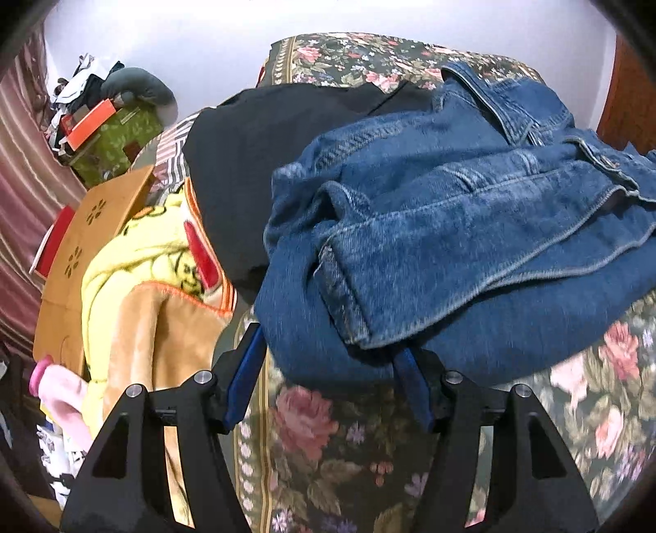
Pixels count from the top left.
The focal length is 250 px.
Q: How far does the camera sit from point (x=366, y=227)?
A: About 9.4 cm from the camera.
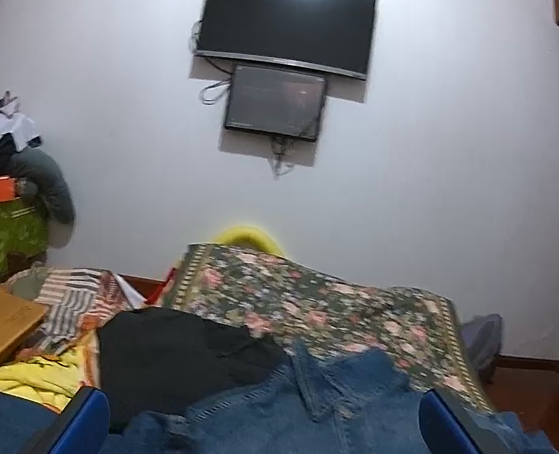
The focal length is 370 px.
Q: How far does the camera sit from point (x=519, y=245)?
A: About 166.8 cm from the camera.
